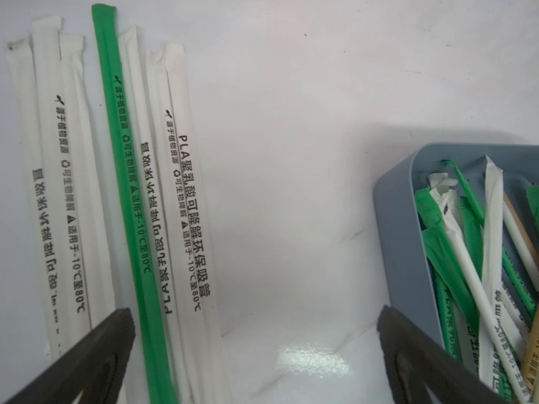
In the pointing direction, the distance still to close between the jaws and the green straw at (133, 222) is 0.05 m.
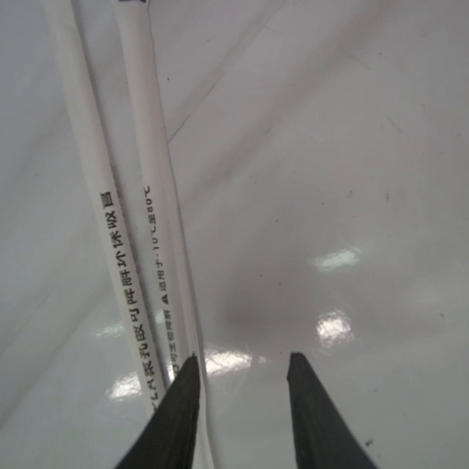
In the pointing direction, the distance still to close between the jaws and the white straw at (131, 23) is 0.06 m.
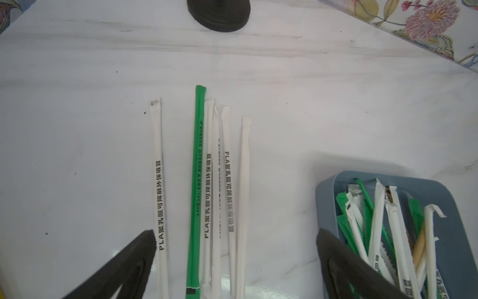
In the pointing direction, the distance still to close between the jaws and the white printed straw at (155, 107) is 0.16 m.
